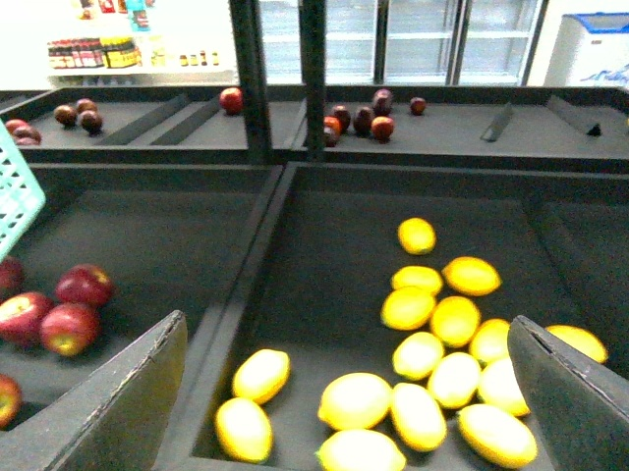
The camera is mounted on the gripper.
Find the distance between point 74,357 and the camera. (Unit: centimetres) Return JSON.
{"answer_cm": 58.3}
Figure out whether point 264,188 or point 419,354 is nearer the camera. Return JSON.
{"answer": "point 419,354"}
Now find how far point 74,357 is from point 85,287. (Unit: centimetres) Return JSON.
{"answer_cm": 11.3}
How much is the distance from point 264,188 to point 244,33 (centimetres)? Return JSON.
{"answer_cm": 31.7}
